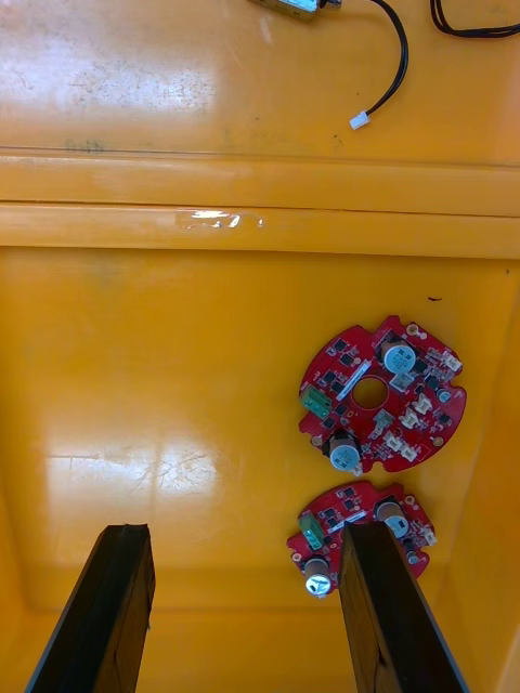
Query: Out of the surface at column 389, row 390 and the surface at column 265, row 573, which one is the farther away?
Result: surface at column 265, row 573
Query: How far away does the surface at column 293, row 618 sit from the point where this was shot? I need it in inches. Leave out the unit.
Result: 12.2
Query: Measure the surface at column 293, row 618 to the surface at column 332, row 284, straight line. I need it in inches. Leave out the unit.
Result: 9.9
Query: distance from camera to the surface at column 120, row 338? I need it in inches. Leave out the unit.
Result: 9.2
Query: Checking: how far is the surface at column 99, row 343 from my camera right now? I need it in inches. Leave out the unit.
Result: 9.3
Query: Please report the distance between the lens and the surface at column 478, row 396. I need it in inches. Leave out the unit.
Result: 9.9
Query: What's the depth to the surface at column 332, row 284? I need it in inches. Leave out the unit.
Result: 8.9
